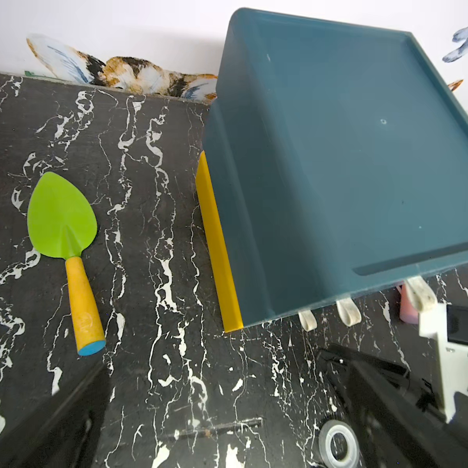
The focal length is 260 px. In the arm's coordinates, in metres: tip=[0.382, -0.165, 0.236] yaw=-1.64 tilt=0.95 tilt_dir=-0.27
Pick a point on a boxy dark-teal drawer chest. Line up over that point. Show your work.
Boxy dark-teal drawer chest: pixel (369, 142)
Going straight down, the gripper lands at: (176, 368)
Gap right in the picture ≈ 0.099 m
Gap up in the picture ≈ 0.129 m
Picture right, in the arm's axes = (cos(yaw), sin(yaw)) = (cos(-1.64), sin(-1.64)) = (-0.069, -0.998)
Picture up, in the arm's axes = (-sin(yaw), cos(yaw)) = (0.998, -0.069)
Move = gap right × picture right + gap up × picture up = 0.099 × (-0.069, -0.998) + 0.129 × (0.998, -0.069) = (0.122, -0.108) m
Goal = tip + move = (0.382, -0.165) + (0.122, -0.108) = (0.504, -0.273) m
Distance to move = √(0.122² + (-0.108)²) = 0.163 m
Already lined up (within 0.02 m)? 0.163 ≥ 0.02, so no
